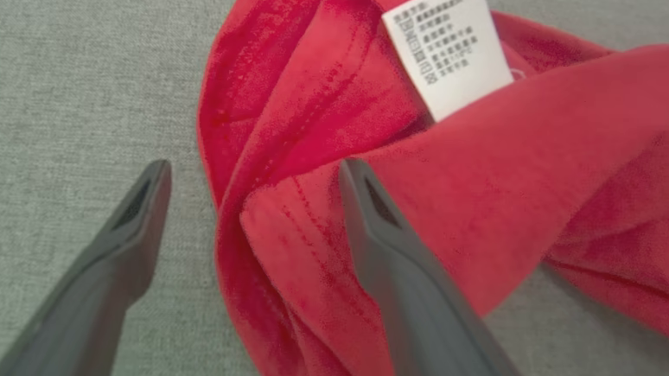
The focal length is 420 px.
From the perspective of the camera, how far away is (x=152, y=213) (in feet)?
0.279

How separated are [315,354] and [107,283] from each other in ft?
0.188

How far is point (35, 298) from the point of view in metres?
0.106

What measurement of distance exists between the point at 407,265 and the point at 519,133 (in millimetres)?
60

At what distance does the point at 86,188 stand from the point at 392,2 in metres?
0.109

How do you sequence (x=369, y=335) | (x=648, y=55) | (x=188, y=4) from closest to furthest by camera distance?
1. (x=369, y=335)
2. (x=648, y=55)
3. (x=188, y=4)

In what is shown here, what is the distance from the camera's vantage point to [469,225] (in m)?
0.113

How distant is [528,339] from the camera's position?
14.1 centimetres

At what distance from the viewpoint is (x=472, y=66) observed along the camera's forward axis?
12.4 cm

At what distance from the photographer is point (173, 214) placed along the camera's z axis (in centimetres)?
12.5

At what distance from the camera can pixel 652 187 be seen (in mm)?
123

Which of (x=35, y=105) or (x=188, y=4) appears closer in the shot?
(x=35, y=105)

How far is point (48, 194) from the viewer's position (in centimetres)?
11.6

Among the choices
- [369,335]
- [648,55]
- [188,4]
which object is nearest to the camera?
[369,335]

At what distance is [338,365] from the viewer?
10.7 cm

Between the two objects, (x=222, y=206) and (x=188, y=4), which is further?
(x=188, y=4)

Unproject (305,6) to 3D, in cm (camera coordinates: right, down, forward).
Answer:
(-0.8, -5.6, 12.5)

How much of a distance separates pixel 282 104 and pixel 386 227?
50mm

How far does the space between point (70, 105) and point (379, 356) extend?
4.90 inches

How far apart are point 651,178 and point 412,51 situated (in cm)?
7.0

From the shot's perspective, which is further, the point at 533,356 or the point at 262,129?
the point at 533,356

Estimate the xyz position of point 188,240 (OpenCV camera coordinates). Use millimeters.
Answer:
(-44, 16, 123)

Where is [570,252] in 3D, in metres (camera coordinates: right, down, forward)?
(0.070, 0.019, 0.140)
